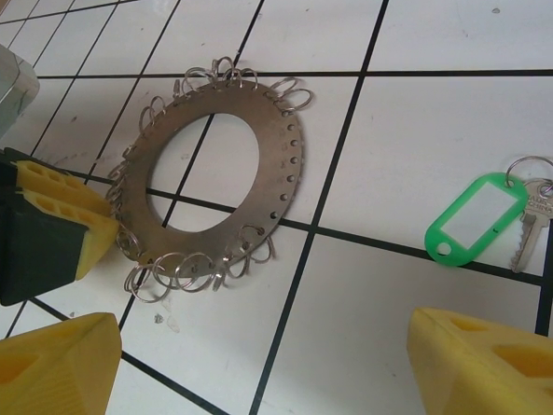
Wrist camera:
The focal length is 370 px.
To center the gripper on the key located at (532, 221), go left or right?
Answer:
right
Check whether the green tag located at (474, 219) sits less than 20 centimeters away from the jaw tips. Answer yes or no.
Answer:
yes
Along the gripper's forward direction, how far do the fingertips have left to the key located at (532, 221)? No need to be exact.
Answer:
6 centimeters
